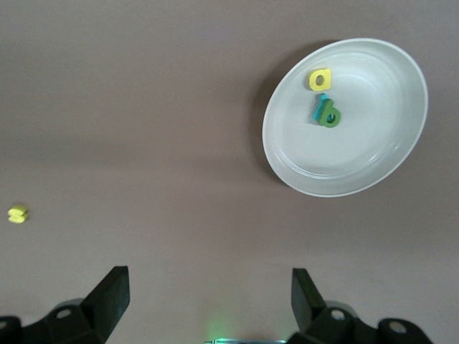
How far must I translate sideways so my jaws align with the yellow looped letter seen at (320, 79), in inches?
4.6 inches to the right.
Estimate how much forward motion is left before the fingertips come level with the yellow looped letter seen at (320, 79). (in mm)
178 millimetres.
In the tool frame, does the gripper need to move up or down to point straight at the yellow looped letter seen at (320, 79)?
Up.
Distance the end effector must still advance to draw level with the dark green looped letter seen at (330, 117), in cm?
19.4 centimetres.
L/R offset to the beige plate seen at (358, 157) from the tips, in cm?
18.7 centimetres to the right.
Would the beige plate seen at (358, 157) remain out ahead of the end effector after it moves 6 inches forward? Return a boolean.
True
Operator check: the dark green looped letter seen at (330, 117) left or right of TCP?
Right.
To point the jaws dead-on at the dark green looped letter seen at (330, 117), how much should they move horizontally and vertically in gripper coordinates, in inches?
5.4 inches to the right, 4.2 inches up.
